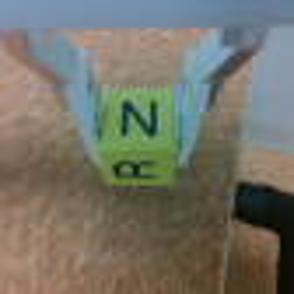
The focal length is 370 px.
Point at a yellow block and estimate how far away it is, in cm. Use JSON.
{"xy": [138, 141], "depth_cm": 17.4}
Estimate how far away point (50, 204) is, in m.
0.200
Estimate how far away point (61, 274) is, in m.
0.179
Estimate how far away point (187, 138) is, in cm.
17.6
